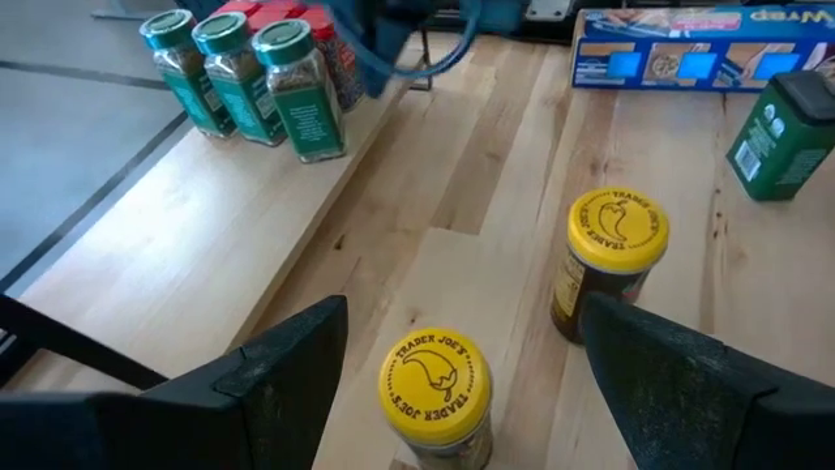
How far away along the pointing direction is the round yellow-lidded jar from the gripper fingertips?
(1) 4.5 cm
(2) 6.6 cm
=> 1
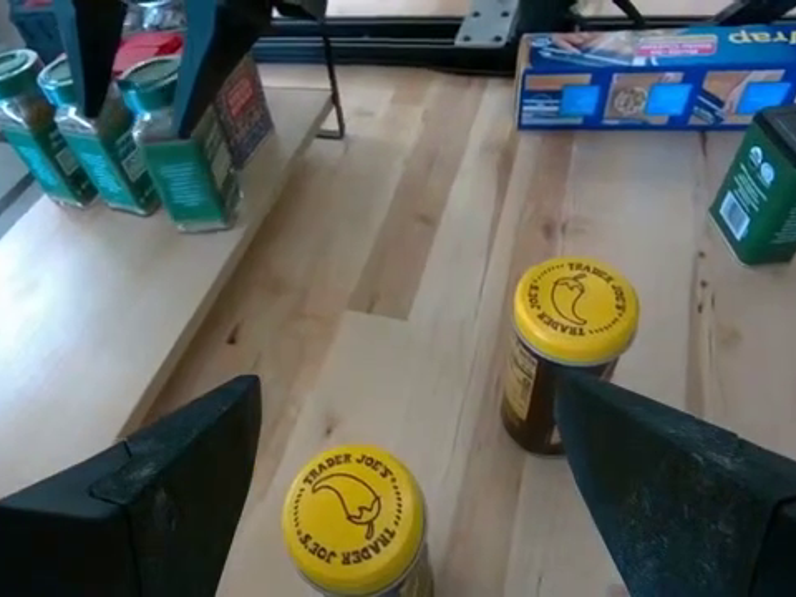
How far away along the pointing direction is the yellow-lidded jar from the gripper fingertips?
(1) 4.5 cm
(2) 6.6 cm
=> 1
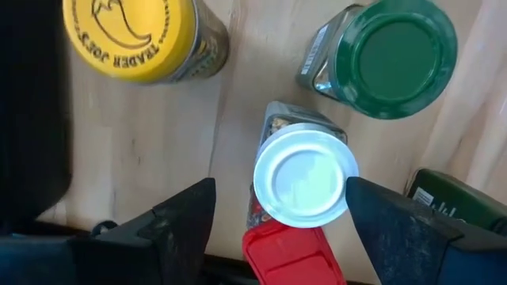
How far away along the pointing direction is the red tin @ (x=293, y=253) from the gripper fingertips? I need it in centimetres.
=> 0.7 cm.
